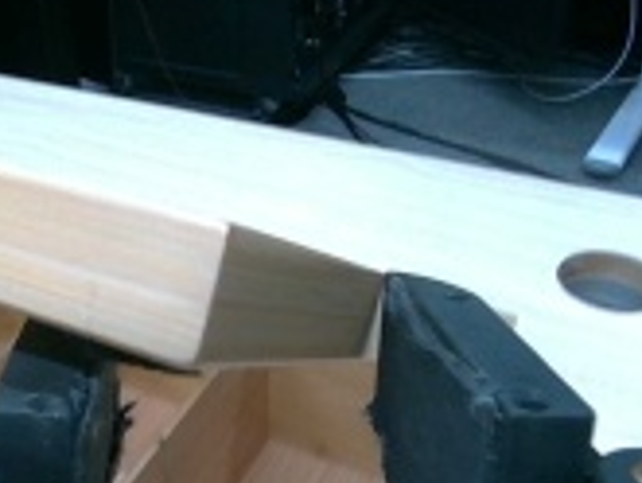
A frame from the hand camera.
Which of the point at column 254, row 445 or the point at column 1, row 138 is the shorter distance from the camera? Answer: the point at column 254, row 445
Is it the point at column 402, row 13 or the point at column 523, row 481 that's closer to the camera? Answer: The point at column 523, row 481, I think.
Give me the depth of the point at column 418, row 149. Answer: I'd say 192 cm.
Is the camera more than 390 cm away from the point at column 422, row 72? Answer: no
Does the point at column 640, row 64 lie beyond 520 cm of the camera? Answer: no
